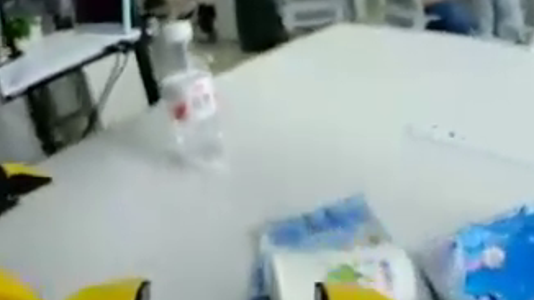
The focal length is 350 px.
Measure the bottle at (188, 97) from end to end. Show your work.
Actual size ~ 18.0 cm
Endpoints: (175, 22), (201, 164)
Size in pixels = sqrt((201 - 175)**2 + (164 - 22)**2) = 144 px
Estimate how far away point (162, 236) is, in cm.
33.1
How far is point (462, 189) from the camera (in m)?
0.30
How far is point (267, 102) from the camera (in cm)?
58.0
